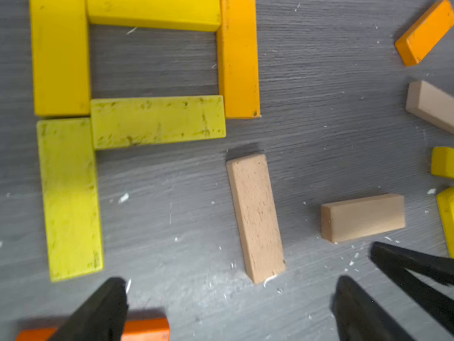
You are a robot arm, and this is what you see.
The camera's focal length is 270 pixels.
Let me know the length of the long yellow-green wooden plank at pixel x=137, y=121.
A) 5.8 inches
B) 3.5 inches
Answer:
B
